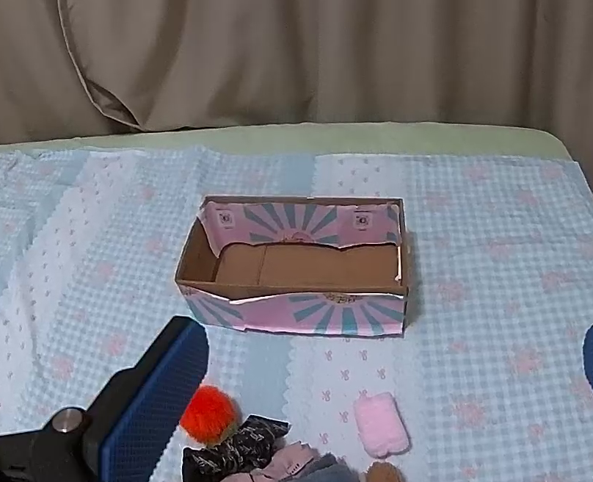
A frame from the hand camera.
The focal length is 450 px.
<question>Between the surface at (303,40) and the surface at (486,392), which is further from where the shot was taken? Reply in plain English.</question>
<answer>When the surface at (486,392) and the surface at (303,40) are compared by camera distance, the farther is the surface at (303,40).</answer>
<question>Which is closer to the camera if you compare the surface at (223,350) and the surface at (485,417)? Reply in plain English.</question>
<answer>For the surface at (223,350) versus the surface at (485,417), closer to the camera is the surface at (485,417).</answer>
<question>Estimate the real-world distance between the surface at (291,314) and the surface at (303,40). In metres, please. Round it. Reply in plain English.</question>
<answer>The actual distance between the surface at (291,314) and the surface at (303,40) is close to 0.66 metres.</answer>
<question>What depth does the camera see the surface at (291,314) at? In metres, please. Round it. Reply in plain English.</question>
<answer>Relative to the camera, the surface at (291,314) sits at a depth of 0.62 metres.</answer>
<question>If you measured straight from the surface at (410,335) to the surface at (451,339) with a ruler, what would you get? In metres, please. Round it. Reply in plain English.</question>
<answer>The straight-line distance between the surface at (410,335) and the surface at (451,339) is 0.06 metres.</answer>
<question>Estimate depth: the surface at (410,335). In metres, please. Round it. Reply in plain English.</question>
<answer>The distance between the lens and the surface at (410,335) is 0.62 metres.</answer>
<question>How far off is the surface at (451,339) from whoever took this picture? In metres, please. Round it. Reply in plain English.</question>
<answer>The distance between the camera and the surface at (451,339) comes out to 0.60 metres.</answer>
